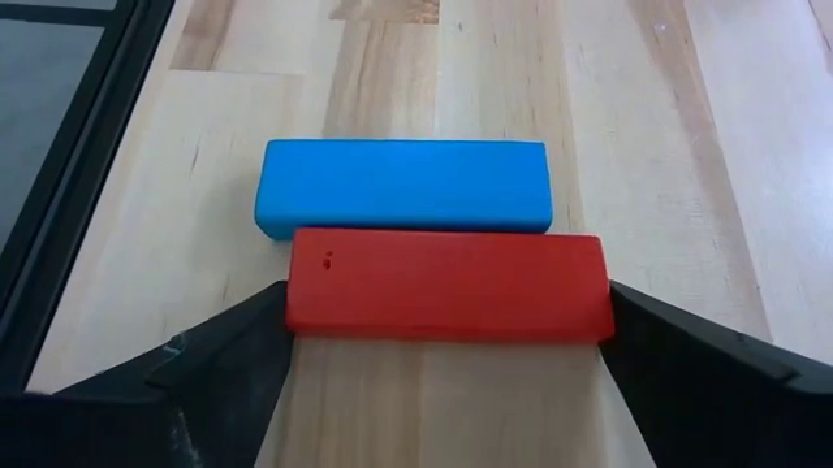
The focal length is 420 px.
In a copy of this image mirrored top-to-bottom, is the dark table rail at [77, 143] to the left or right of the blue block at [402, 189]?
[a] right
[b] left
[b]
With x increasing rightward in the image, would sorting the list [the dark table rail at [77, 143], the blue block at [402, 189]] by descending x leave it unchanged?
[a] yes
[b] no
[b]
